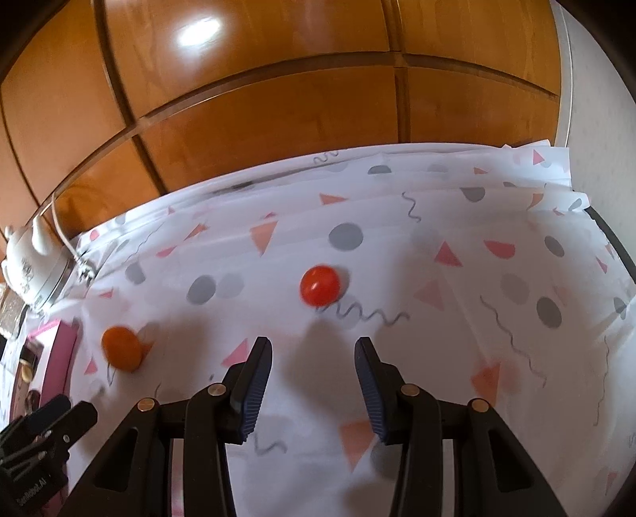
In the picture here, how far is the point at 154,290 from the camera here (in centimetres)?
22.1

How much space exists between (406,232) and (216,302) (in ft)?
0.588

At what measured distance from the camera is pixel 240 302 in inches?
7.75

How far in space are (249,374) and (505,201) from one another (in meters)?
0.279

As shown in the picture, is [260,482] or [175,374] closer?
[260,482]

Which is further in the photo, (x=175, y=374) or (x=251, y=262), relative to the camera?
(x=251, y=262)

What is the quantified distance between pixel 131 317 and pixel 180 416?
0.199m

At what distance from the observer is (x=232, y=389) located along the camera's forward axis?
0.079 meters

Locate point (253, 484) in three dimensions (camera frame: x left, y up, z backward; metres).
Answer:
(0.034, -0.120, -0.102)

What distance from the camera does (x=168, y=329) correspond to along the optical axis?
18.8 centimetres

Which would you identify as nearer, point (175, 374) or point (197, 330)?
point (175, 374)

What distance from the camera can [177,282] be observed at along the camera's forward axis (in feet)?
0.728

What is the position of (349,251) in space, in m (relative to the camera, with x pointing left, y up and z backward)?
(-0.031, 0.022, -0.208)

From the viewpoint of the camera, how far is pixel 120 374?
0.521ft

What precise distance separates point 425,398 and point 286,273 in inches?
6.13

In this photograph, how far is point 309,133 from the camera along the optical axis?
295mm

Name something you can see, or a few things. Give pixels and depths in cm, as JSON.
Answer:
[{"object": "small red tomato", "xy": [320, 285], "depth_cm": 16.8}, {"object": "orange", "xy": [121, 348], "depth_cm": 14.6}]

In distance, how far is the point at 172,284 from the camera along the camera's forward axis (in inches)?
8.75
